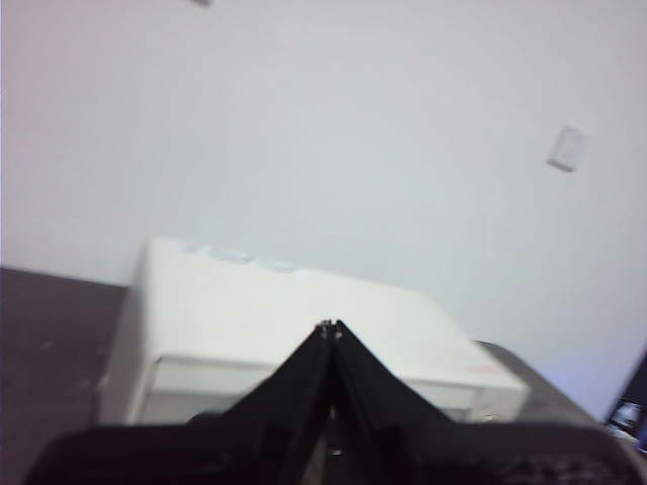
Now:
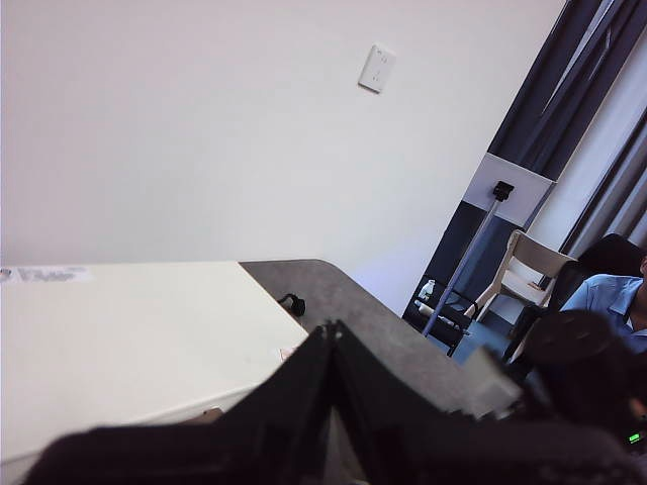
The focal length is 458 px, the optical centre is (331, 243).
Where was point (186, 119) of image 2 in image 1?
[383, 184]
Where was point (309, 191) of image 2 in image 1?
[490, 266]
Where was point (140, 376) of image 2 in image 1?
hidden
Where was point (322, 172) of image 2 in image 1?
[505, 248]
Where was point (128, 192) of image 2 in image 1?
[328, 244]
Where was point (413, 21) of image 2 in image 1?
[610, 103]
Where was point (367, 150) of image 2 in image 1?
[556, 230]
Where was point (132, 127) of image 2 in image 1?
[339, 188]
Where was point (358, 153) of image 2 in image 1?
[545, 232]
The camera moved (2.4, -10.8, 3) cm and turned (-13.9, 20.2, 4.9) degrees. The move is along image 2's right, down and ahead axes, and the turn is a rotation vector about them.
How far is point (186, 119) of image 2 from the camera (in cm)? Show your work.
Match in image 1: (383, 184)
Lens distortion: small
Corrected for the turn = (383, 184) rotated by (13.9, -20.2, -4.9) degrees = (206, 63)
Shift in y = 63 − 119 = -56 px
Pixels from centre = 63 − 243 = -180 px
Depth = (focal length × move down − pixels from centre × move ahead) ÷ shift = (458 × (-10.8) − (-180) × 3) ÷ (-56) = (-4946.4 − (-540)) ÷ (-56) = -4406.4 ÷ (-56) = 78.7 cm
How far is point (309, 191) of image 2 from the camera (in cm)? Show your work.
Match in image 1: (490, 266)
Lens distortion: small
Corrected for the turn = (490, 266) rotated by (13.9, -20.2, -4.9) degrees = (320, 148)
Shift in y = 148 − 191 = -43 px
Pixels from centre = 148 − 243 = -95 px
Depth = (focal length × move down − pixels from centre × move ahead) ÷ shift = (458 × (-10.8) − (-95) × 3) ÷ (-43) = (-4946.4 − (-285)) ÷ (-43) = -4661.4 ÷ (-43) = 108.4 cm
